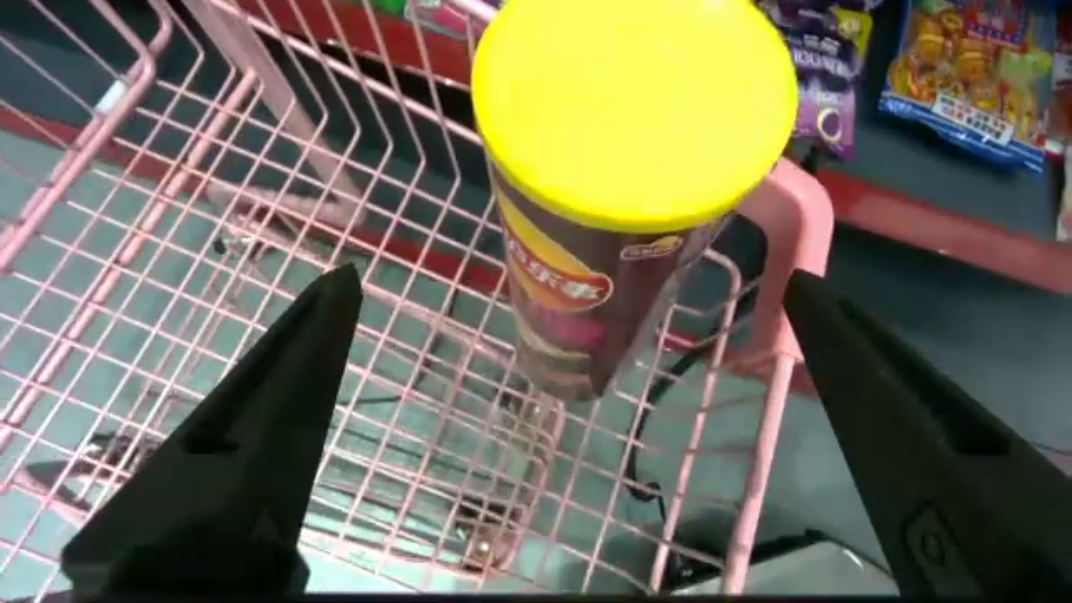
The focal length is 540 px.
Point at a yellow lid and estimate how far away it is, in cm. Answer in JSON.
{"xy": [633, 91], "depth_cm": 11.9}
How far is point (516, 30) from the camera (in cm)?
12.2
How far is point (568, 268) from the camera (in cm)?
14.0
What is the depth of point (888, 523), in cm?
9.1
